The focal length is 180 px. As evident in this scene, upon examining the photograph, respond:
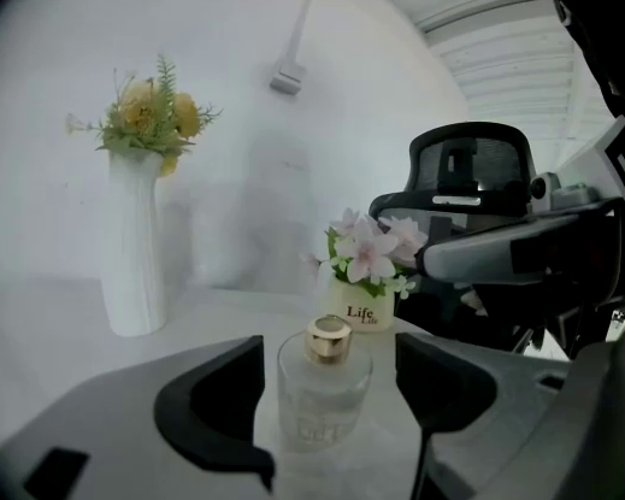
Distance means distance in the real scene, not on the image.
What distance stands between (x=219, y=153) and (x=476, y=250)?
0.512 meters

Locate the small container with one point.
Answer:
[323,396]

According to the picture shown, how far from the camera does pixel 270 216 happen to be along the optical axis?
19.51 inches

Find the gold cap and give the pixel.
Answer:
(329, 340)

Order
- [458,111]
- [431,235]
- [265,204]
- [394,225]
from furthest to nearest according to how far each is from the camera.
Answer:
[458,111]
[265,204]
[431,235]
[394,225]

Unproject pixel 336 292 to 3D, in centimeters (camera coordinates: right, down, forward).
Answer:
(3.2, 5.8, 24.2)

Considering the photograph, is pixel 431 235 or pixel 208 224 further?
pixel 208 224

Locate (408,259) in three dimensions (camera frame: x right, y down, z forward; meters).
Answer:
(0.119, 0.012, 0.204)

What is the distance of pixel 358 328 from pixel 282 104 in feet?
1.923

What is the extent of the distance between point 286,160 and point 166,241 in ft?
1.212

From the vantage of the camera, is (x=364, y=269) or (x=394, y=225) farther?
(x=394, y=225)

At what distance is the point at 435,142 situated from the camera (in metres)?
0.313

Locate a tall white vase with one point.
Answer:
(137, 270)

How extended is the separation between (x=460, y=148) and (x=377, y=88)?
595 millimetres

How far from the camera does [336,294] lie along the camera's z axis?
0.795 ft

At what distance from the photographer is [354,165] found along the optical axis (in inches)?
23.90

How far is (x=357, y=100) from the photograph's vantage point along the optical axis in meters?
0.556

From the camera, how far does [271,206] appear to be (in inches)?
19.36

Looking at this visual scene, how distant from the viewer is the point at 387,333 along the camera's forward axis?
23.4 centimetres

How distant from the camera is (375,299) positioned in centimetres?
22.8
